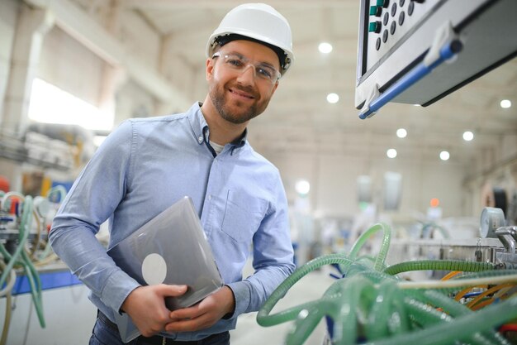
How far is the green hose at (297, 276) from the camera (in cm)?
89.7
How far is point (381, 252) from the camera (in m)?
0.98
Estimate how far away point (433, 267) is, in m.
0.83
